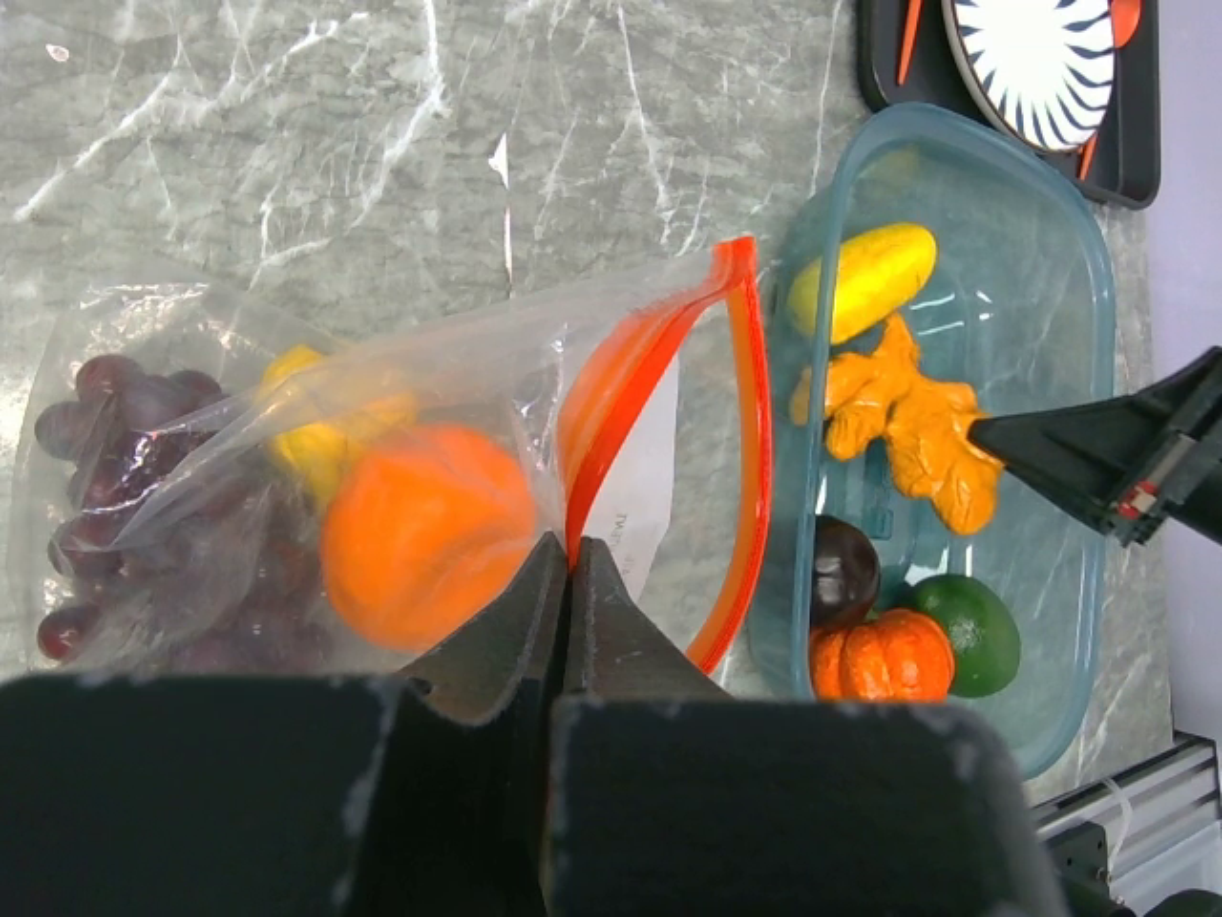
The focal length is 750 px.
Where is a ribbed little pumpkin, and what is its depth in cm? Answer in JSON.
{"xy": [883, 656], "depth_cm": 39.1}
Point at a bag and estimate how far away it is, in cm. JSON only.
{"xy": [212, 365], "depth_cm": 30.2}
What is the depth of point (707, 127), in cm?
42.4
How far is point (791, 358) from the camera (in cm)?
39.9
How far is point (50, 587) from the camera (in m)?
0.272
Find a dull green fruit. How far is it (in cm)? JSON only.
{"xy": [972, 633], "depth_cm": 43.2}
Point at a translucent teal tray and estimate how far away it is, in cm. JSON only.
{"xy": [1041, 268], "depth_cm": 55.0}
